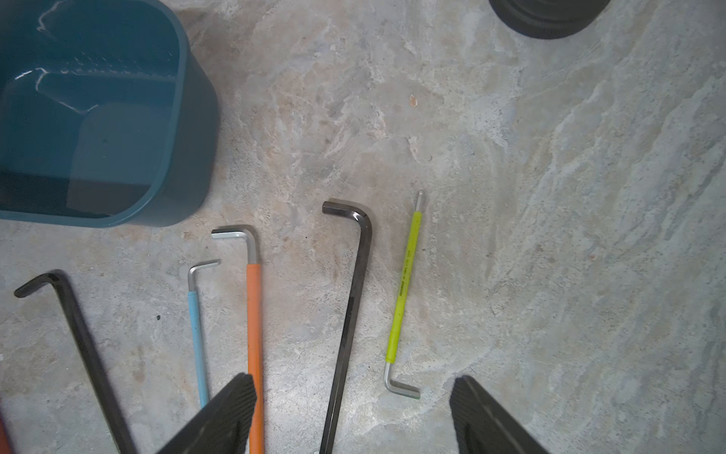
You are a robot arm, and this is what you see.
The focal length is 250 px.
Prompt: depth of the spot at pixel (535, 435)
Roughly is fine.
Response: The camera sees the spot at pixel (535, 435) at a depth of 21 cm.

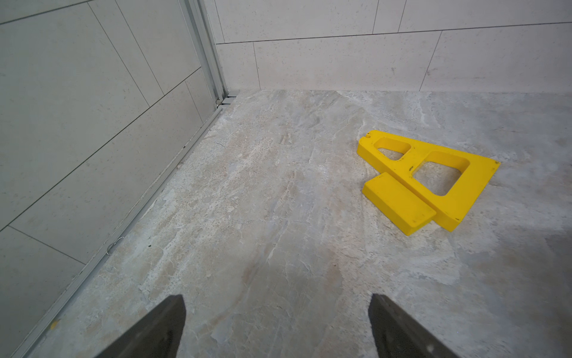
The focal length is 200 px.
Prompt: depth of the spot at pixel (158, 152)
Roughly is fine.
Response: The camera sees the spot at pixel (158, 152) at a depth of 34 cm.

